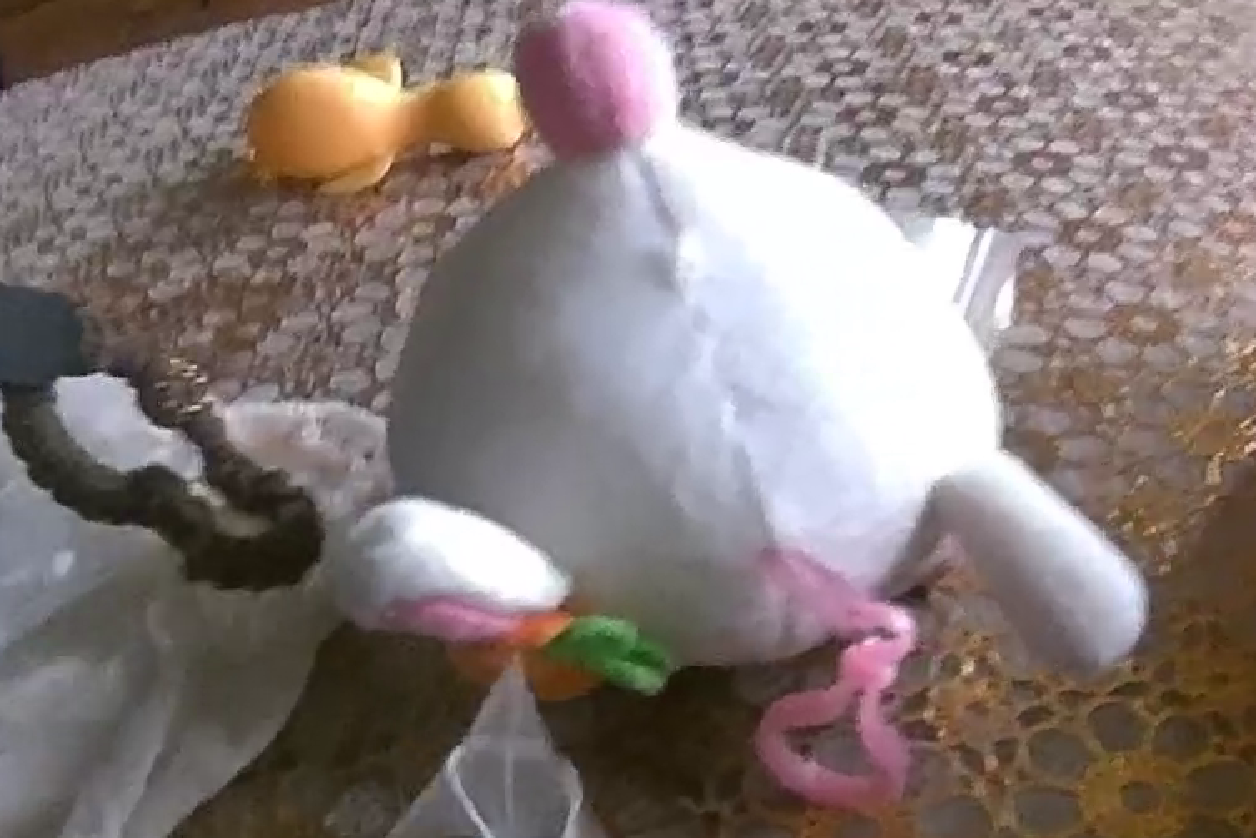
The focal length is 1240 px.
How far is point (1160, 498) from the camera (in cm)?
23.6
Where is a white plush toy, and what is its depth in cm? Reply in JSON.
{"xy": [695, 414], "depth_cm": 17.5}
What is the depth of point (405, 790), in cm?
21.9
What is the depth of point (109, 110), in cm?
52.5
